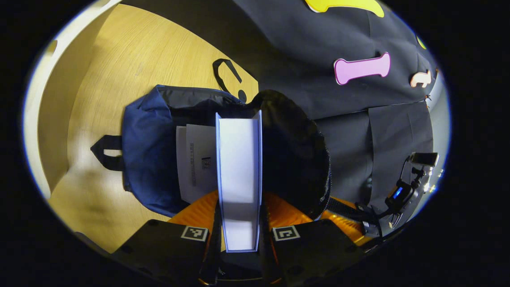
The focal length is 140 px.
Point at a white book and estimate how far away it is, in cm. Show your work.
Position in the image: (238, 131)
Endpoints: (217, 181), (261, 181)
Span in pixels = 261 - 217 = 44 px
Physical span ~ 3.7 cm
Depth = focal length * physical span / span in pixels = 140 * 3.7 / 44 = 11.8 cm
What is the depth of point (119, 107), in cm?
17.7
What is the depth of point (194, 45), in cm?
33.0
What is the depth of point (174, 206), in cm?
22.8
